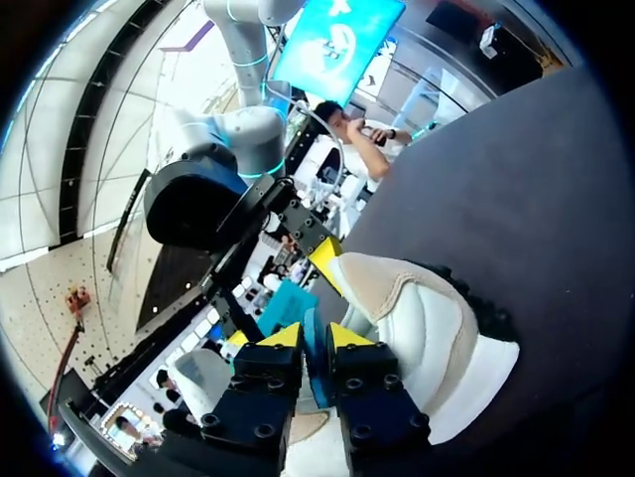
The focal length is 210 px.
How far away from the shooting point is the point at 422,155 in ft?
1.526

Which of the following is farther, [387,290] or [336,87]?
[336,87]

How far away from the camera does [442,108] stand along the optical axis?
4.503 feet

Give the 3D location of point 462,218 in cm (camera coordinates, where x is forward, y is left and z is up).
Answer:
(19.7, -16.8, 2.9)

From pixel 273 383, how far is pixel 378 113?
511.6cm

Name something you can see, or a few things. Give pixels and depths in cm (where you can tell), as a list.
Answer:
- shoe (428,318): 7.3 cm
- insole (317,360)

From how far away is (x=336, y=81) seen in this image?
46.54 inches

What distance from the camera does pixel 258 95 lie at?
501 mm

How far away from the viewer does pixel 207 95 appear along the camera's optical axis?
3.731 metres

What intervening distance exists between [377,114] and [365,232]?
465.6 centimetres

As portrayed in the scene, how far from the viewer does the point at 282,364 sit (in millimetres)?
73

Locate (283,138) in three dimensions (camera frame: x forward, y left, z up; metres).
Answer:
(0.313, 0.054, 0.172)

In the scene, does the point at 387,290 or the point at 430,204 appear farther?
the point at 430,204

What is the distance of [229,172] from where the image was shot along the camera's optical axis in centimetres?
19.2

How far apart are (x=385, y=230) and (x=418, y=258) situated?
0.217 m

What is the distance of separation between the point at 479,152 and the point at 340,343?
299mm

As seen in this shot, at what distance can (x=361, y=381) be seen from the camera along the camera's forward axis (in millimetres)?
64

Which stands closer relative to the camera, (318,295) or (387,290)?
(387,290)
